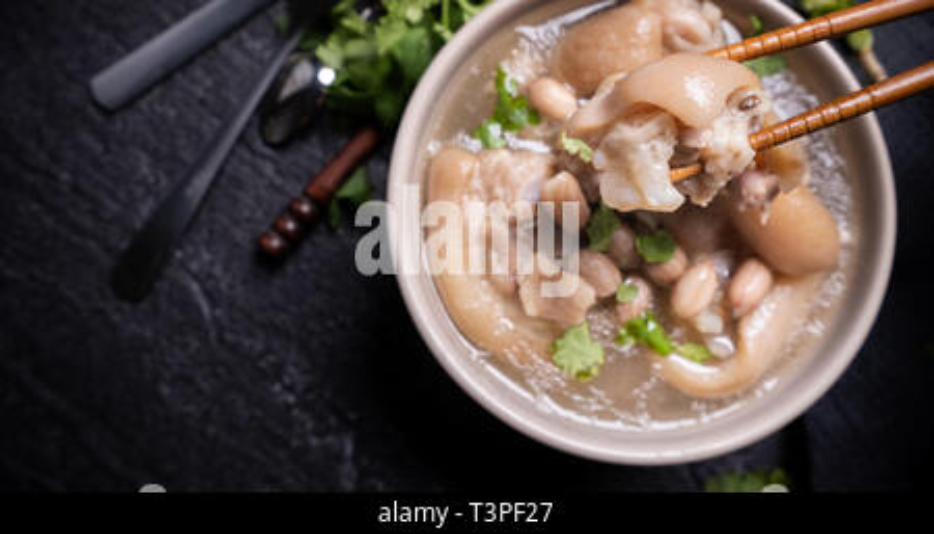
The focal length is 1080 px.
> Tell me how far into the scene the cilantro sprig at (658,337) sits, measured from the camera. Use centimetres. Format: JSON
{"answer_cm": 34.5}
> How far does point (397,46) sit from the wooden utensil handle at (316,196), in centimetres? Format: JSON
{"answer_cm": 6.1}
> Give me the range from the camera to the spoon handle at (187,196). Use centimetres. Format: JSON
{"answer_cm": 39.5}
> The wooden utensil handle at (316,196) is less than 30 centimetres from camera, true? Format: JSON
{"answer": false}
